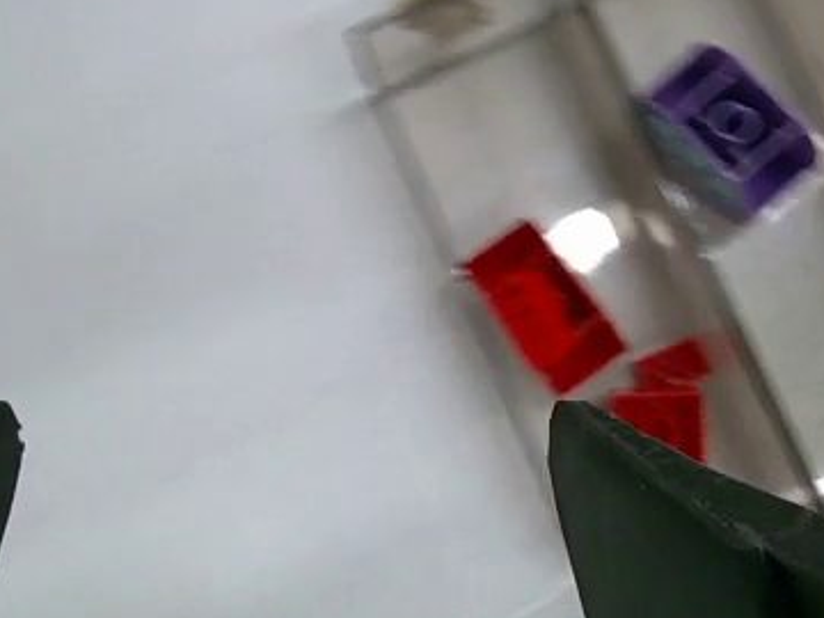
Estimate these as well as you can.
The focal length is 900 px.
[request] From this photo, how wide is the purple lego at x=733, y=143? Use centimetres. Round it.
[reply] 6 centimetres wide.
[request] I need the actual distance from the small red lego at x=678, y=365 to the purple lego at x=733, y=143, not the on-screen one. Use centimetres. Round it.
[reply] Best guess: 9 centimetres.
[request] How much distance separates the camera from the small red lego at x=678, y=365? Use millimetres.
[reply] Approximately 344 millimetres.
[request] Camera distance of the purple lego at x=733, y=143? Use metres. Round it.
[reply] Its depth is about 0.32 metres.
